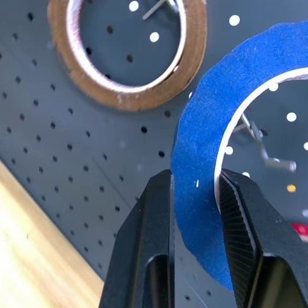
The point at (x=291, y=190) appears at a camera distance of 0.168 metres.
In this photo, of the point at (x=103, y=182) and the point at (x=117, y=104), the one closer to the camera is the point at (x=117, y=104).
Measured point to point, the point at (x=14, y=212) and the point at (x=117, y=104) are 0.176 metres apart.
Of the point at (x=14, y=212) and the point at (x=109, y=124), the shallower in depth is the point at (x=109, y=124).
